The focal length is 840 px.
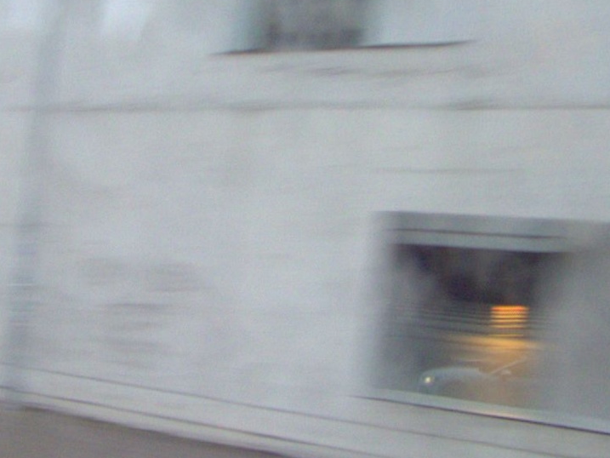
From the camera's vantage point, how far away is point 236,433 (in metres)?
9.45

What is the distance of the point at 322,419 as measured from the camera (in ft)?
30.1

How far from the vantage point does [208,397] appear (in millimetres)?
9626

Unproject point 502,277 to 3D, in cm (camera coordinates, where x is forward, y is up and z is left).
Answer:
(1420, -81, -310)

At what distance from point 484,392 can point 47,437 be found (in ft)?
15.7

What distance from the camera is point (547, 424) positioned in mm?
8525

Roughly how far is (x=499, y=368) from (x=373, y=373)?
1320mm

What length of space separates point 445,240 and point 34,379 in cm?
533

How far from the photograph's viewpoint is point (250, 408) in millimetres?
9448

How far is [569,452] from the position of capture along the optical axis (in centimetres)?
843

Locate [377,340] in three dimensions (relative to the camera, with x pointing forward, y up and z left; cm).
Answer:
(932, -118, -76)

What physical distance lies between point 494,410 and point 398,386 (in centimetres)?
106

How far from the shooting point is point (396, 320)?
9.67 metres

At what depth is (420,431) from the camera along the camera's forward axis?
29.0ft

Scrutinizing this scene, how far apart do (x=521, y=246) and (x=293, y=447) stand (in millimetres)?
3147

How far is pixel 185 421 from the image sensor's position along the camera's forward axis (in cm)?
964

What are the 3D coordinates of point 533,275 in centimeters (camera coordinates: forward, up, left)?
(1410, -76, -355)
